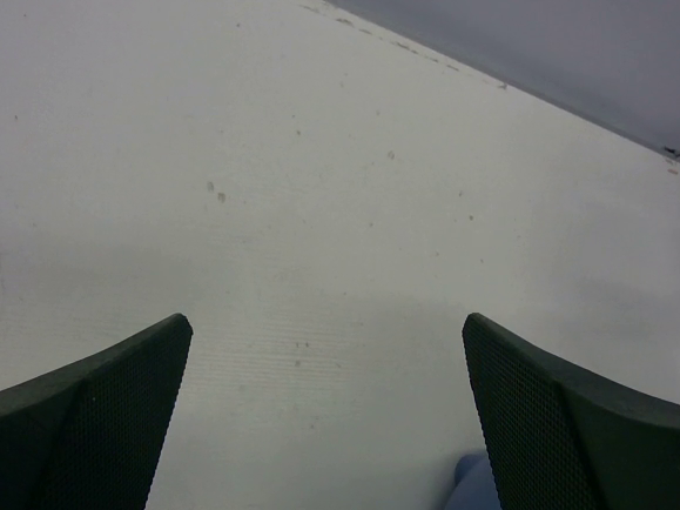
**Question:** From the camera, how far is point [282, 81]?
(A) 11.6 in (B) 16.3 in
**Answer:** (B) 16.3 in

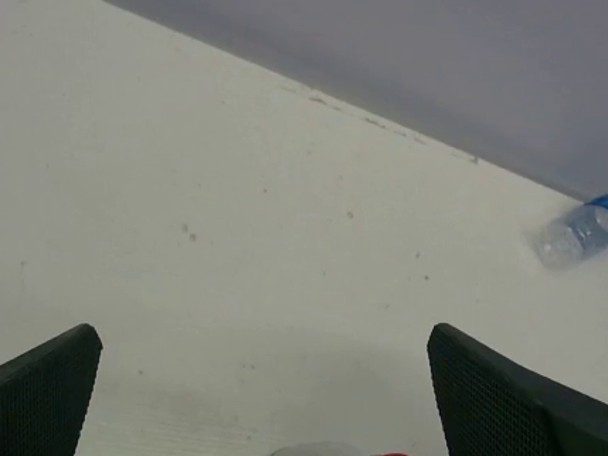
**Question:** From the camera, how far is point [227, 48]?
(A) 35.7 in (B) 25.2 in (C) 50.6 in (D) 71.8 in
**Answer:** (B) 25.2 in

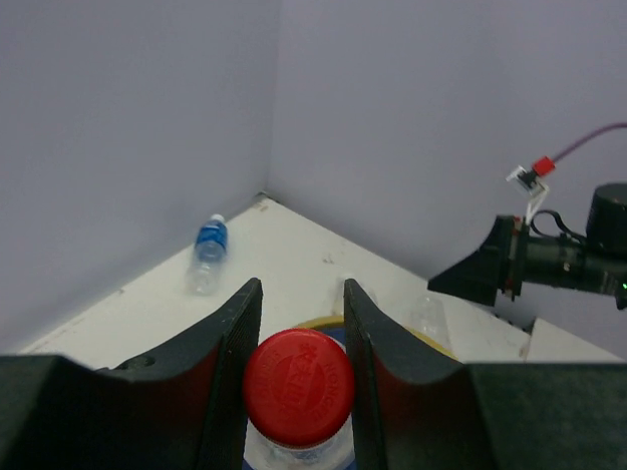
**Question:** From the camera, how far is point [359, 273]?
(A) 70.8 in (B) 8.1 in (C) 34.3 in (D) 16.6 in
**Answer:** (C) 34.3 in

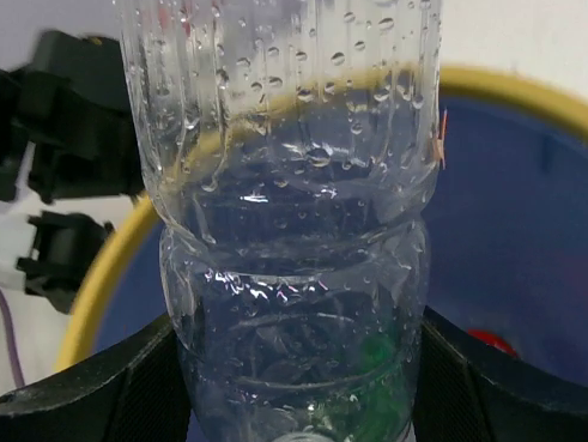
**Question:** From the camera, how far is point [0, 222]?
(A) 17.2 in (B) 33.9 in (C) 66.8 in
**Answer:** (A) 17.2 in

